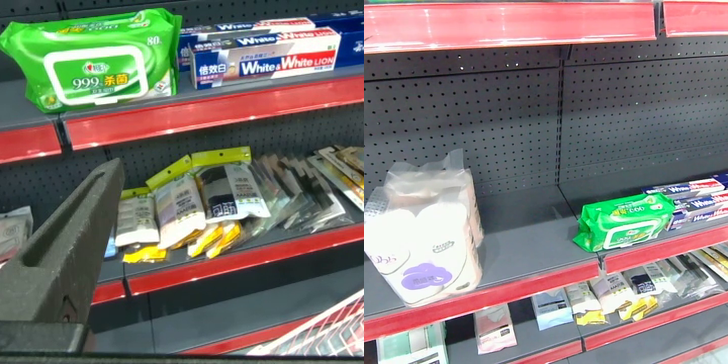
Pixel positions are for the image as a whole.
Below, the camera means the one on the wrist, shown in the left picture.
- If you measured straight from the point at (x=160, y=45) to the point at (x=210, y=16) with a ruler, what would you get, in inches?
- 12.4 inches
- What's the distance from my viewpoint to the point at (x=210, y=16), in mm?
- 672 millimetres
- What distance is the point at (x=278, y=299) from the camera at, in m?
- 1.015 metres
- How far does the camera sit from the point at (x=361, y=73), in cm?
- 48.1 centimetres
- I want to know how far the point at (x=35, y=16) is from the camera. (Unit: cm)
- 63.2 centimetres
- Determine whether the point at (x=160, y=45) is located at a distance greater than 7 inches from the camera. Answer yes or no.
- yes
